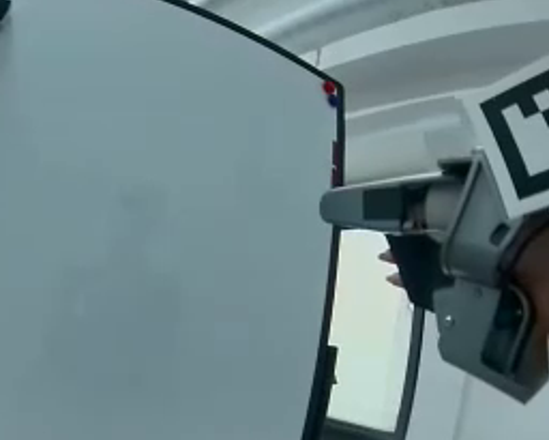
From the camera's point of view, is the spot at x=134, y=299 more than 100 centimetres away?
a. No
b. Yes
a
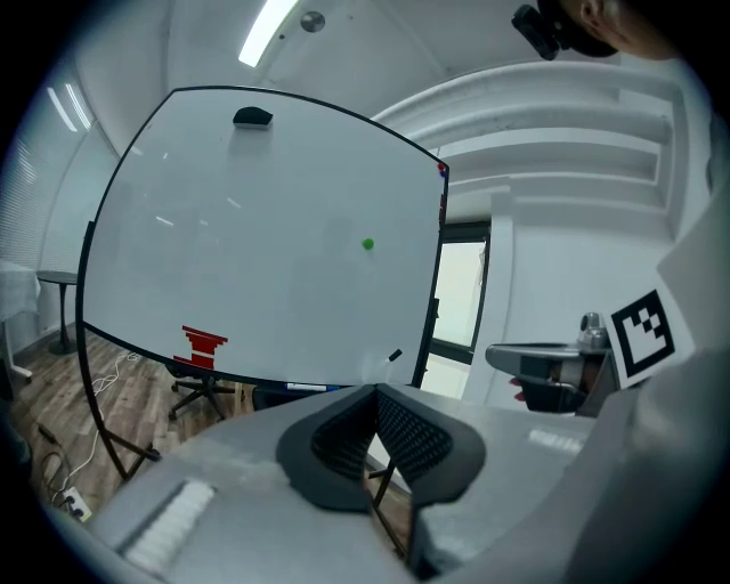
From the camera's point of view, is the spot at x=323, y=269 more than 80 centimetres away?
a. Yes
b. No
b
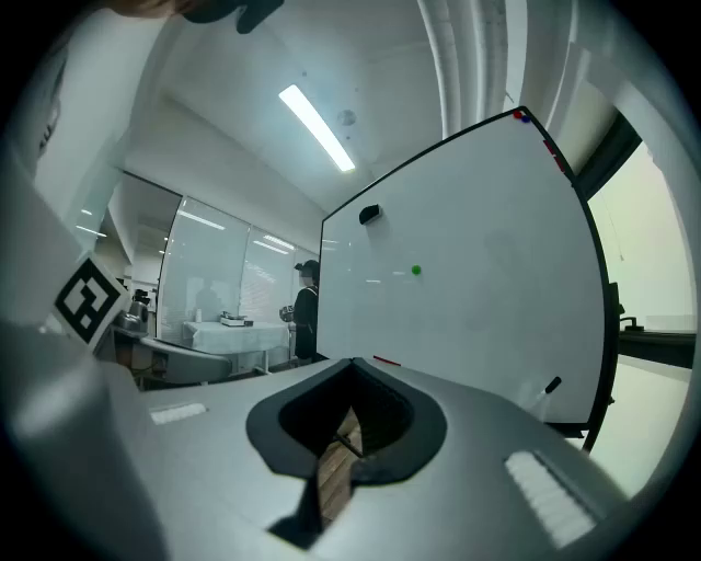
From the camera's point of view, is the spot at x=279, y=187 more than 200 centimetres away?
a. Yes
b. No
a
